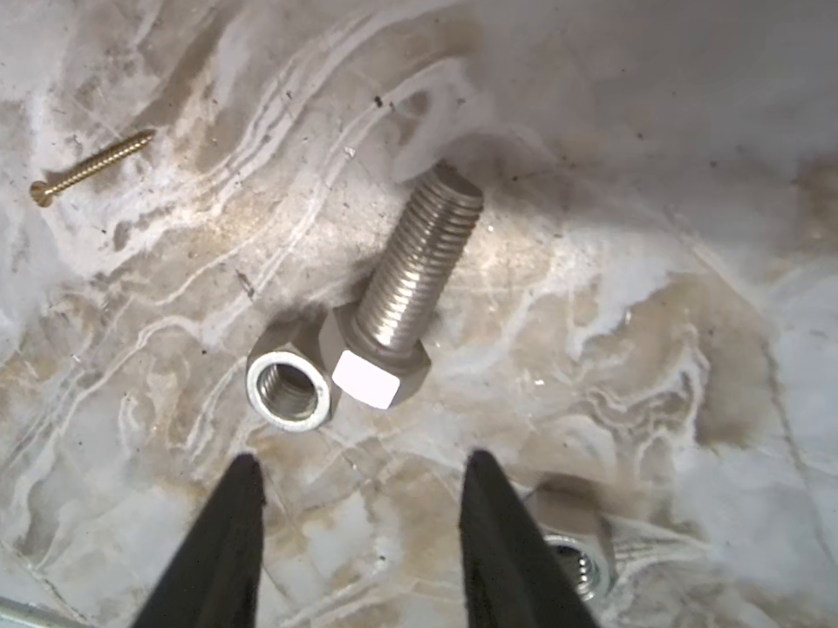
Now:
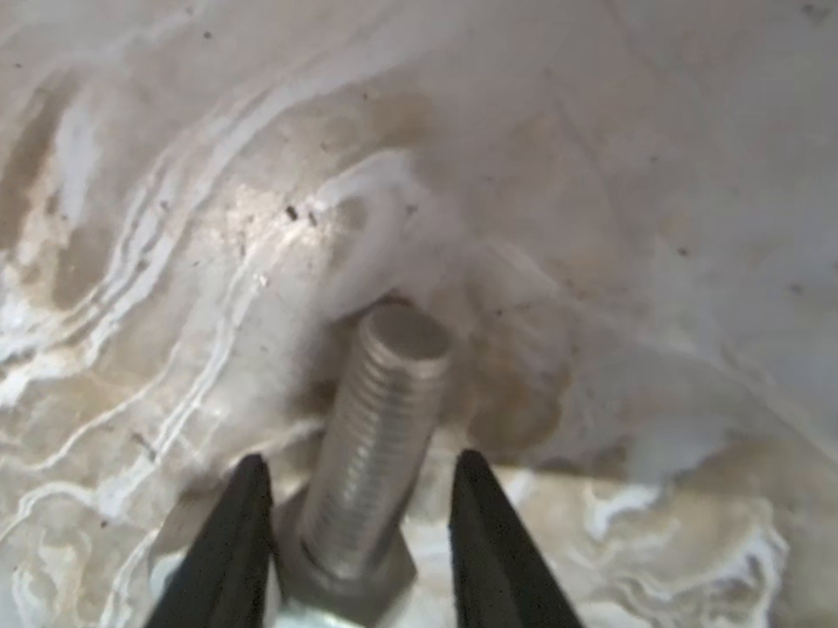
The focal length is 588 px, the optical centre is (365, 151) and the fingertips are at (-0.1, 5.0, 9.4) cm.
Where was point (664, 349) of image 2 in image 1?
[626, 208]
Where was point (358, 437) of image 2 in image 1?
[414, 246]
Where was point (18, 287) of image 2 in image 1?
[171, 154]
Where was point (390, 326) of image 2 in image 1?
[442, 177]
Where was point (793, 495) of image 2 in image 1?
[712, 323]
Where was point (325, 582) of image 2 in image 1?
[372, 346]
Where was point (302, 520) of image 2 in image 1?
[358, 310]
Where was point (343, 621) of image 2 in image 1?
[383, 369]
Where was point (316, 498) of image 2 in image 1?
[372, 293]
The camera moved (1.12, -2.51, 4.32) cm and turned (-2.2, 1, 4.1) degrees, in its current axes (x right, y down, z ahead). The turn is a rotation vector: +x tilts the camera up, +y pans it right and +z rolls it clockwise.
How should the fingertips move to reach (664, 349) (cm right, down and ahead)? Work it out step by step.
In image 1: (626, 208)
Lens distortion: small
With the camera's turn undone = (626, 208) rotated by (2.2, -1, -4.1) degrees = (616, 167)
Shift in y = 167 - 349 = -182 px
Pixels from centre = 167 - 151 = 16 px
Depth = (focal length * move down - pixels from centre * move ahead) / shift = (588 * (-2.51) - 16 * 4.32) / (-182) = (-1475.88 - 69.12) / (-182) = -1545 / (-182) = 8.5 cm
Right of the camera ~ 4.4 cm
Down from the camera ~ 2.7 cm
Offset = (right, down, depth) - fingertips = (4.4, 2.7, 8.5) - (-0.1, 5.0, 9.4) = (4.5, -2.3, -0.9) cm
Between the fingers? no
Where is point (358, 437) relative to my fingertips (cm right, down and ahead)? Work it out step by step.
In image 1: (414, 246)
Lens distortion: small
With the camera's turn undone = (414, 246) rotated by (2.2, -1, -4.1) degrees = (409, 220)
Shift in y = 220 - 437 = -217 px
Pixels from centre = 220 - 151 = 69 px
Depth = (focal length * move down - pixels from centre * move ahead) / shift = (588 * (-2.51) - 69 * 4.32) / (-217) = (-1475.88 - 298.08) / (-217) = -1773.96 / (-217) = 8.2 cm
Right of the camera ~ -0.1 cm
Down from the camera ~ 3.7 cm
Offset = (right, down, depth) - fingertips = (-0.1, 3.7, 8.2) - (-0.1, 5.0, 9.4) = (0.0, -1.3, -1.2) cm
Between the fingers? maybe
